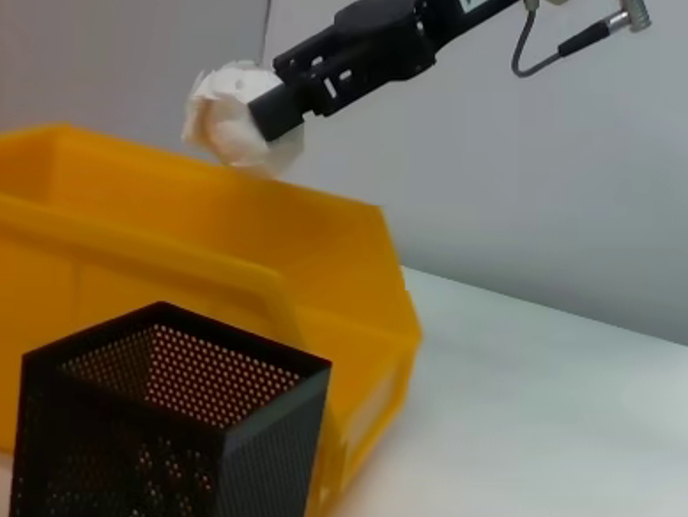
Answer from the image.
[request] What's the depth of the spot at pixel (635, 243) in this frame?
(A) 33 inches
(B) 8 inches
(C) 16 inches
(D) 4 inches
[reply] (A) 33 inches
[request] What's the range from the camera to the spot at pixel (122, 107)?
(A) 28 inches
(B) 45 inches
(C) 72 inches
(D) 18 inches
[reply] (A) 28 inches
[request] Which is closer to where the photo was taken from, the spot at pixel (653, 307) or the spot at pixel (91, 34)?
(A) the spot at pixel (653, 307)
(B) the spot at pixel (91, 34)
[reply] (B) the spot at pixel (91, 34)
